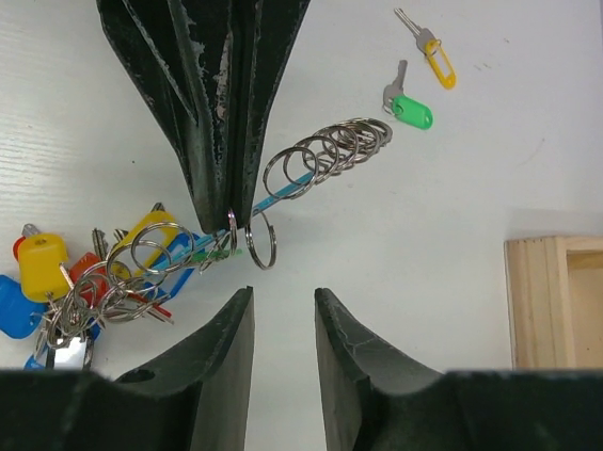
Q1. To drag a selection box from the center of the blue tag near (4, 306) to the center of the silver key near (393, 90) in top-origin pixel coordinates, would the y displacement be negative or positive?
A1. negative

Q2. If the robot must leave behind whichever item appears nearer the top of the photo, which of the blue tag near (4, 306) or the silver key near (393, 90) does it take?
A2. the blue tag

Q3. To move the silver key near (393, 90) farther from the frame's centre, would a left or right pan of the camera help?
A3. left

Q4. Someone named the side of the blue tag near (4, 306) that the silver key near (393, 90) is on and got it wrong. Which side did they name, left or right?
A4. left

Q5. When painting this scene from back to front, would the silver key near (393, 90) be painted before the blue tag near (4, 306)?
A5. yes

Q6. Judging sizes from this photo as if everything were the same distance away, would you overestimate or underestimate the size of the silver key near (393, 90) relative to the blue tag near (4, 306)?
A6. underestimate

